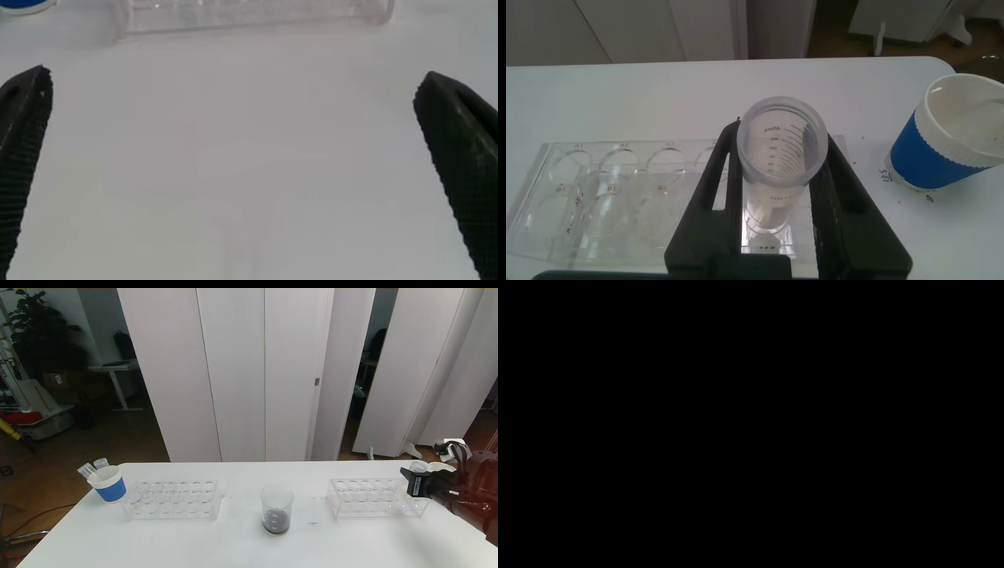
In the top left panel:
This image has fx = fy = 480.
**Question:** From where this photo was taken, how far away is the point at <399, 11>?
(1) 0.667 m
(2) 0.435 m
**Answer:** 2

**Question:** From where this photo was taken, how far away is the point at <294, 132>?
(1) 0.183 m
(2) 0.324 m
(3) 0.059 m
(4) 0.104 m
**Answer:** 2

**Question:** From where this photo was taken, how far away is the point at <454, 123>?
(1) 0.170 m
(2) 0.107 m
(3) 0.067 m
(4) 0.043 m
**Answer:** 2

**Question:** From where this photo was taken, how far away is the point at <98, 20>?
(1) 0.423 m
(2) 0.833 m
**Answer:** 1

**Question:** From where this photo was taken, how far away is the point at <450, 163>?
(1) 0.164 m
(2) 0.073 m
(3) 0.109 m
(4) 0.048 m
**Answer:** 3

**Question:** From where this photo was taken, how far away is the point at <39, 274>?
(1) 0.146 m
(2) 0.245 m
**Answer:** 2

